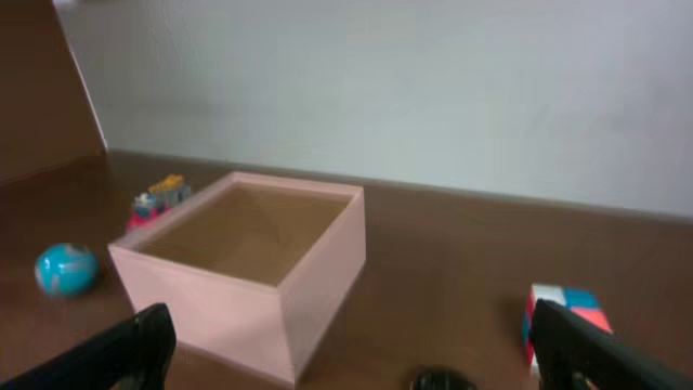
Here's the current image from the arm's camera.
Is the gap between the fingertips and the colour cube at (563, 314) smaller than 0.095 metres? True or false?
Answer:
true
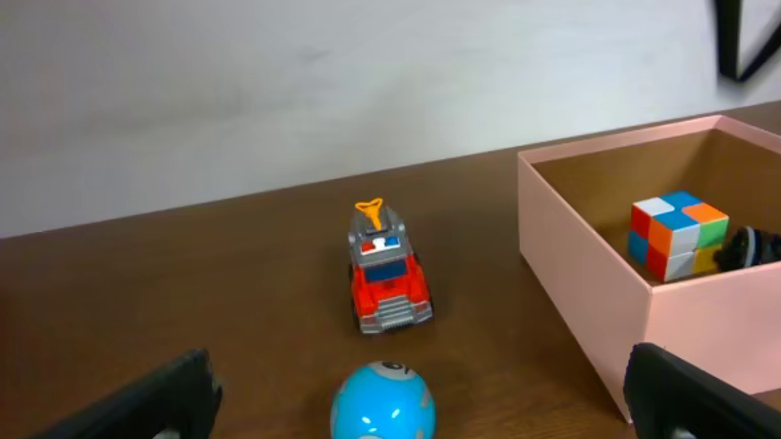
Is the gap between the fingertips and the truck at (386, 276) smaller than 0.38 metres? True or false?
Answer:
true
